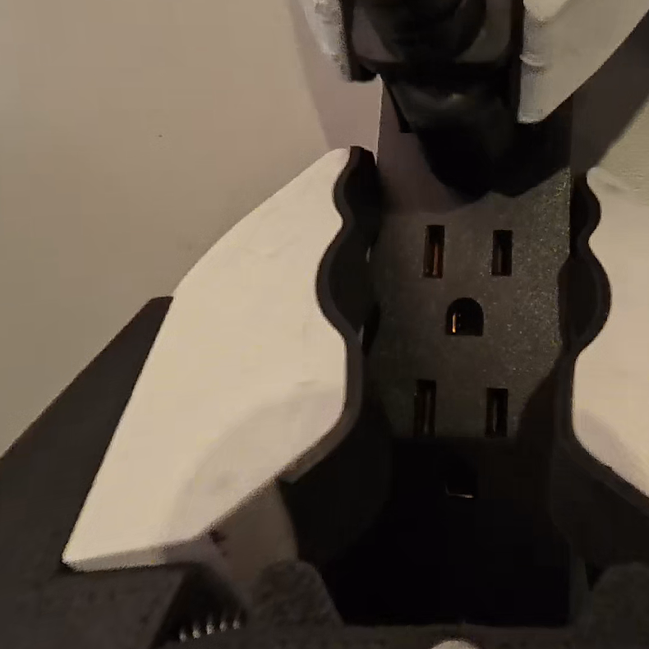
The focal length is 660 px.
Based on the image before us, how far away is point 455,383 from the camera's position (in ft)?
0.399

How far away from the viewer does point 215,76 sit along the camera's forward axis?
0.552 ft

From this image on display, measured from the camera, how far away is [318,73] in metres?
0.159

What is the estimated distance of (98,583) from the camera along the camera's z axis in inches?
2.81

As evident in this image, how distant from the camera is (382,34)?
0.259 ft

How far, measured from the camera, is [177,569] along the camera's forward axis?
7.1 cm

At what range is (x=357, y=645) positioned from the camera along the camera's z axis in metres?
0.058

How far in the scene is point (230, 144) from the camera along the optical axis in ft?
0.541
